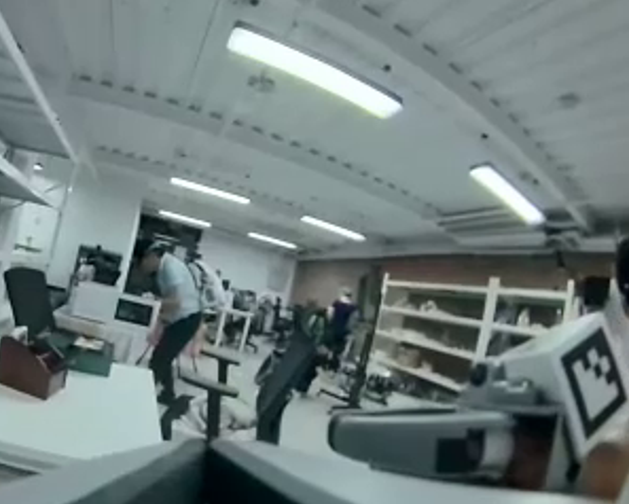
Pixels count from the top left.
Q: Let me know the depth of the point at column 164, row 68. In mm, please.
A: About 2445 millimetres
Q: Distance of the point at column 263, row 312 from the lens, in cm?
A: About 503.6 centimetres
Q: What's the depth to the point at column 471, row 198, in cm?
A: About 409.6 centimetres
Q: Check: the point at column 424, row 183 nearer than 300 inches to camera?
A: Yes
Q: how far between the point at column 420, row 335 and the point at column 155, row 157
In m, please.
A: About 4.757 metres
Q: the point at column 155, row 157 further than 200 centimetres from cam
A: Yes
